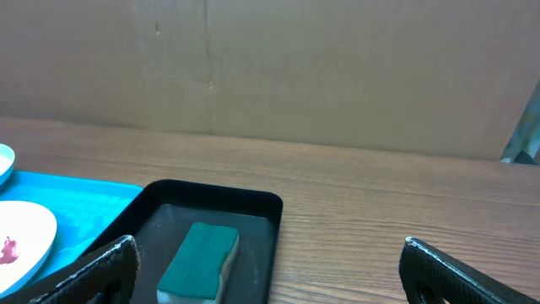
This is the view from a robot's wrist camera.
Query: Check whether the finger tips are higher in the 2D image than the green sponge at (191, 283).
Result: Yes.
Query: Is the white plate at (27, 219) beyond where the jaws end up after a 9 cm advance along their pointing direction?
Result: Yes.
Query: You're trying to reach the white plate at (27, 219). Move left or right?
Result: Left.
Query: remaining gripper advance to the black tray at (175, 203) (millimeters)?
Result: Around 254 mm.
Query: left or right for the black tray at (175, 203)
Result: Left.
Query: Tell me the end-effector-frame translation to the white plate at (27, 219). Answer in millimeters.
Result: Left 303 mm, down 148 mm, forward 200 mm.
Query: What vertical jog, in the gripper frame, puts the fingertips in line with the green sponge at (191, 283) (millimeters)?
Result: Down 145 mm.
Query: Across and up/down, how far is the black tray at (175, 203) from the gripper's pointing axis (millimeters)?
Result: Left 135 mm, down 162 mm.
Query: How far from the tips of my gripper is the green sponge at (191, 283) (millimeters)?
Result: Around 193 mm.
